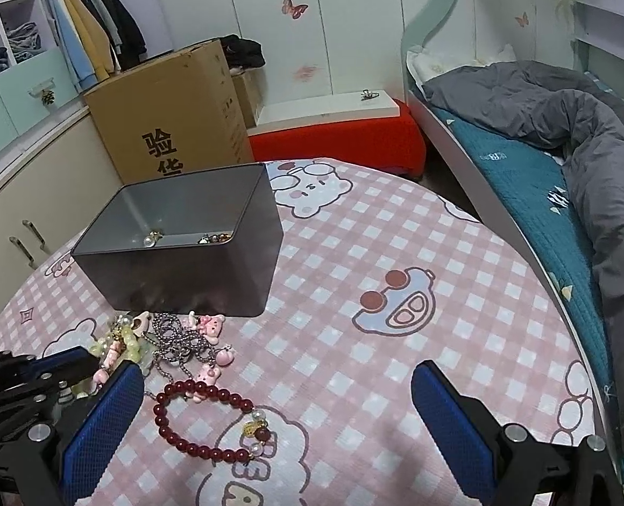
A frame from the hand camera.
How far from the camera would you say the spot at pixel column 209, row 163 is? I need it in centimeters. Reply in plain English.
Depth: 106.8 centimetres.
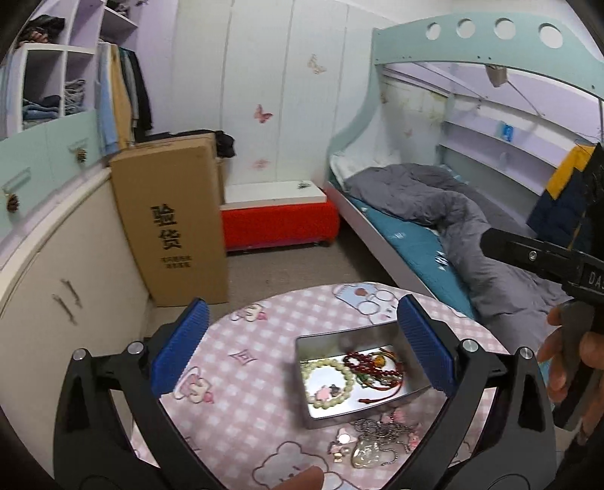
How far from the camera would you say the spot at pixel column 192, row 324 is? I need it in centimeters. Reply in plain English.
Depth: 8.9 centimetres.
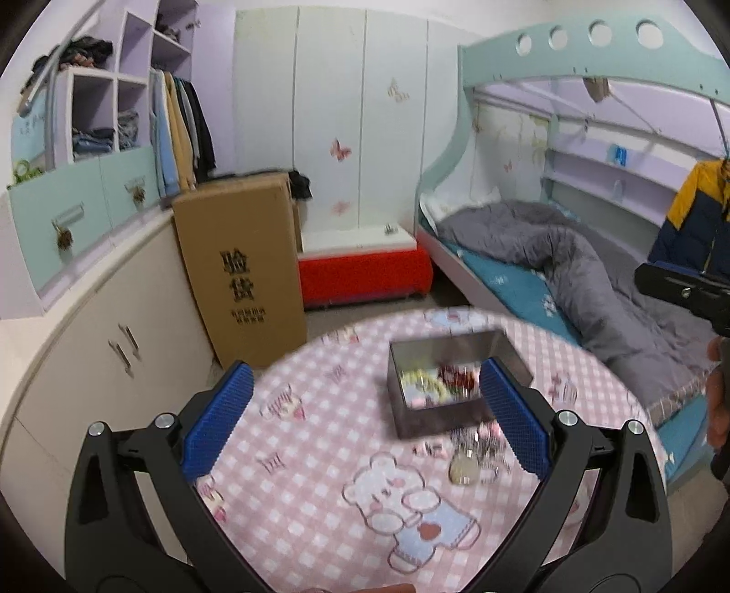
How far from the camera would you say the spot at pixel column 439, row 139 is? I need it in centimeters. Reply in plain English.
Depth: 158.7 centimetres.
